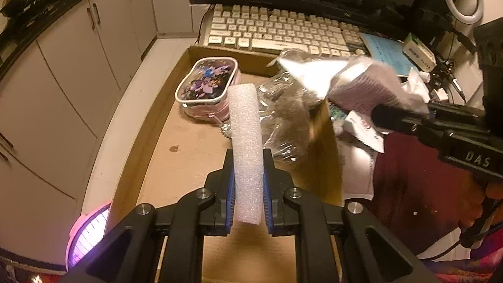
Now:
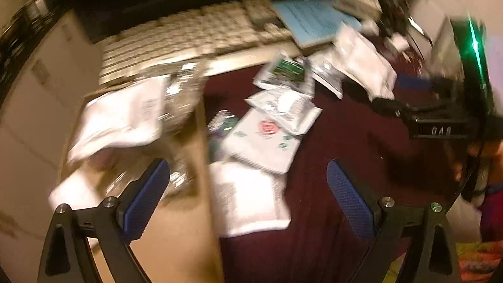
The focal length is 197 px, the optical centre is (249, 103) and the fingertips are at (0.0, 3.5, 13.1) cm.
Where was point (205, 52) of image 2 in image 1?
[314, 52]
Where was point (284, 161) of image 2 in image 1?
[379, 147]
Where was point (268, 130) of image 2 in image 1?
[365, 125]
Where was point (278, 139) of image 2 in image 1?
[373, 133]
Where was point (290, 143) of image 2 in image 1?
[379, 138]
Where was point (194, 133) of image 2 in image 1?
[319, 113]
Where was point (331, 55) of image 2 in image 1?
[406, 86]
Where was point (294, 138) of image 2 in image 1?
[380, 136]
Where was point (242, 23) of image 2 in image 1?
[340, 40]
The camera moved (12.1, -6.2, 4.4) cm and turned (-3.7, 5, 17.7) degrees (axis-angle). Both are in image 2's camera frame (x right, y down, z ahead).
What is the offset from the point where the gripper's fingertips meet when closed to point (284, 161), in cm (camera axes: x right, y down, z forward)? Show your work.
In image 1: (379, 147)
Lens distortion: too large to triangulate
Estimated depth ≈ 17.6 cm
Right of the camera ≈ 3.3 cm
Down from the camera ≈ 5.5 cm
From the fingertips = (right, down, depth) − fingertips = (3.3, 5.5, 17.6) − (0.0, 3.5, 13.1) = (3.3, 2.0, 4.5) cm
Between the fingers? no
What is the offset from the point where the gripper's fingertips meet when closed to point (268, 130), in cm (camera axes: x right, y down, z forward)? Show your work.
In image 1: (365, 125)
Lens distortion: too large to triangulate
Estimated depth ≈ 20.8 cm
Right of the camera = (x − centre x) × depth ÷ focal length = (268 − 249) × 20.8 ÷ 197 = 2.0 cm
Down from the camera = (y − centre y) × depth ÷ focal length = (130 − 103) × 20.8 ÷ 197 = 2.9 cm
From the fingertips = (right, down, depth) − fingertips = (2.0, 2.9, 20.8) − (0.0, 3.5, 13.1) = (2.0, -0.6, 7.7) cm
Between the fingers? no
